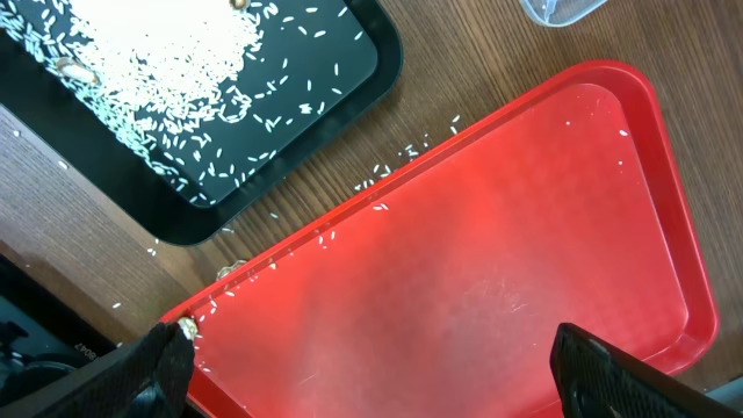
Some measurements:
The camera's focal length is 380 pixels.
As seen by the hand camera, should the hand move up or down to line up on the black tray near (35, 96)? Answer in a sentence.
The answer is up.

What side-to-side motion aligns the claw with the red serving tray near (398, 317)? Use inches. Tell me briefly.
0.9 inches right or so.

Give me the side offset to the black tray near (35, 96), measured from the fingertips. Use inches. Tell me briefly.
Looks like 7.7 inches left.

Need depth of the black tray near (35, 96) from the camera. Use inches. Tell me briefly.
Roughly 8.6 inches.

